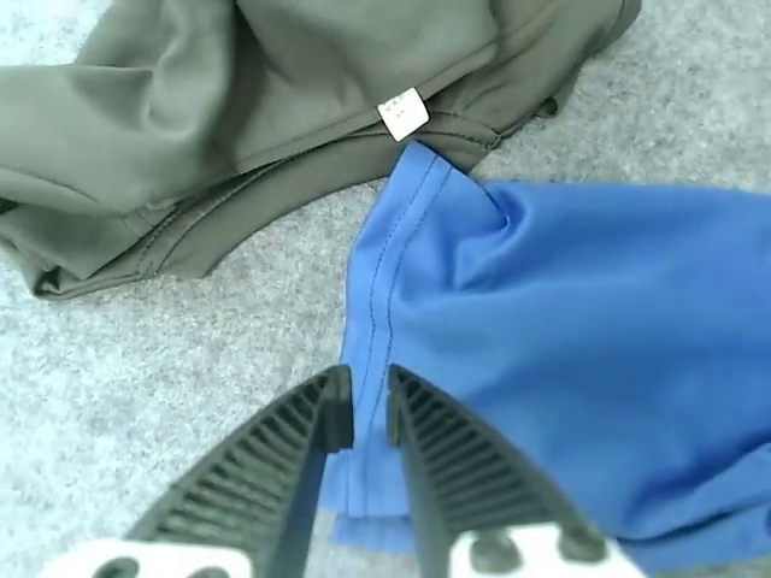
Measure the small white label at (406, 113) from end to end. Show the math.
Physical size ≈ 1.4 cm
Edges: (385, 125), (424, 105)
Apparent size = sqrt((424 - 385)^2 + (125 - 105)^2) = 44 px
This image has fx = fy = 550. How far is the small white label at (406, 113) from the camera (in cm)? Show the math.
Distance = focal length * physical size / apparent size = 550 * 1.4 / 44 = 17.5 cm
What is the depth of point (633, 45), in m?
0.205
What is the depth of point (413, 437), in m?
0.102
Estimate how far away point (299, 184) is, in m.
0.194
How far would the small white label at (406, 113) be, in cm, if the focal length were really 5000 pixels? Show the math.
Distance = focal length * physical size / apparent size = 5000 * 1.4 / 44 = 159.1 cm
